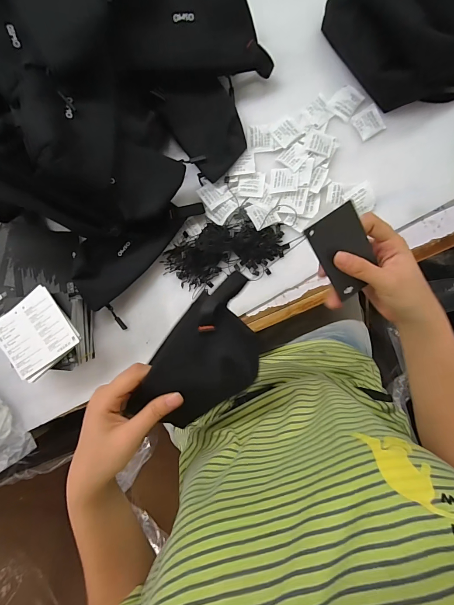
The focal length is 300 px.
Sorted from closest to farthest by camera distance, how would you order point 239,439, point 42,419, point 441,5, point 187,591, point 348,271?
point 187,591 < point 348,271 < point 239,439 < point 441,5 < point 42,419

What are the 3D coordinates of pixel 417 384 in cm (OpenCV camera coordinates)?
(21.7, 9.3, 33.4)

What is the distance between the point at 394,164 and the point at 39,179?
47.4cm

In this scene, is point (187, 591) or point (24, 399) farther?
point (24, 399)

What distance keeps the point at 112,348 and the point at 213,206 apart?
0.903 feet

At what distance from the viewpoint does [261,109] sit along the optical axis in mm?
458

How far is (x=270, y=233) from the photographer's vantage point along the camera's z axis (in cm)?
45.4

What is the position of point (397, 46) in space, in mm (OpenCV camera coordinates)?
(215, -322, 380)

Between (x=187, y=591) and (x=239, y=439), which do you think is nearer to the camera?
(x=187, y=591)

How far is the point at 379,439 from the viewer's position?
24.2 centimetres

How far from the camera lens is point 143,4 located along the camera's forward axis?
1.297ft

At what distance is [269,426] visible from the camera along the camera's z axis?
318 millimetres

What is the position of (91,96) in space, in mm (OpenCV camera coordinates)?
(-167, -253, 380)

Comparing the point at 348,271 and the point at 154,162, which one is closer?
the point at 348,271

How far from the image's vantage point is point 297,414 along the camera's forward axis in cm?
31.8

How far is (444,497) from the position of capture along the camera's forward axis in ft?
0.633

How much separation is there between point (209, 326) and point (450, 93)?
0.474m

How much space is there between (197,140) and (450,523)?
0.486 meters

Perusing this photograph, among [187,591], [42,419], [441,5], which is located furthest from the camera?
[42,419]

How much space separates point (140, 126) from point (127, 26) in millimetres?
121

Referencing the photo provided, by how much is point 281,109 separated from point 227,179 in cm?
13.1

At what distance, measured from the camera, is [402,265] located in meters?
0.284

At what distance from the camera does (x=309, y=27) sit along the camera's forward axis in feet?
1.482
